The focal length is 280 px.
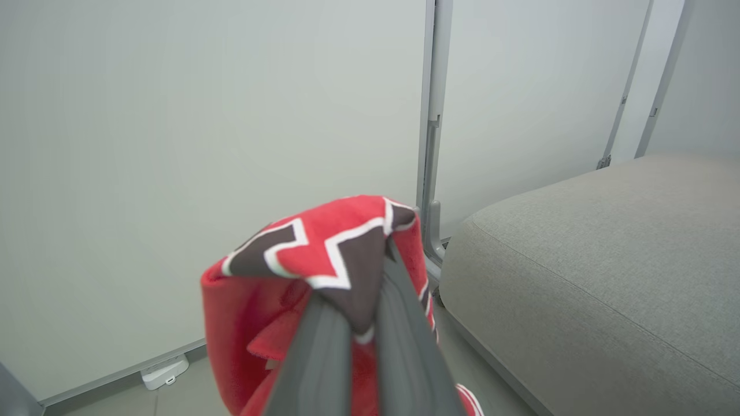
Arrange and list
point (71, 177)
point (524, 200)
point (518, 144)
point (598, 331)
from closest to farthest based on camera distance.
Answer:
1. point (598, 331)
2. point (71, 177)
3. point (524, 200)
4. point (518, 144)

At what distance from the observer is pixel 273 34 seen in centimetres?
50.4

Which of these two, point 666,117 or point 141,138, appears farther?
point 666,117

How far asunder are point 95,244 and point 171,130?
24.6 centimetres

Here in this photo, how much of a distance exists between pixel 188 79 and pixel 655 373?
77.7cm

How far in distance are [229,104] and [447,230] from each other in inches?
29.79

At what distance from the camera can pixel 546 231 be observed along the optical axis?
0.500 meters

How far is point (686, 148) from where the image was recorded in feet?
3.360

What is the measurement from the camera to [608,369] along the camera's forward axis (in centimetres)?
35.4

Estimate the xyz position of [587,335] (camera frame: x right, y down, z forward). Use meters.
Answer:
(0.298, 0.190, 0.378)

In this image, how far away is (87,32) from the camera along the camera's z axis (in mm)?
382

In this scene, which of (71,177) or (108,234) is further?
(108,234)

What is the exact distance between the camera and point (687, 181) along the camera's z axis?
2.112 feet

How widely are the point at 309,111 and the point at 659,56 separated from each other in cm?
138.3

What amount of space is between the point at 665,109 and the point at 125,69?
1676mm

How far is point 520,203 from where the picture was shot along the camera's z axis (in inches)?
24.18

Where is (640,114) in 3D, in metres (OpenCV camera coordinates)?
(1.141, -0.357, 1.148)

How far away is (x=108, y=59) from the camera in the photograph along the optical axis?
40.5 centimetres

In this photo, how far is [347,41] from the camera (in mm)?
574

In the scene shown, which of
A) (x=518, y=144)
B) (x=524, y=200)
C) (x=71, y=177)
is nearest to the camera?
(x=71, y=177)

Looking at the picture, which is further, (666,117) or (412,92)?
(666,117)

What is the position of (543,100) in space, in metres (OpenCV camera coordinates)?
(0.588, -0.333, 0.951)

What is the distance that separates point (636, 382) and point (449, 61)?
0.707 m
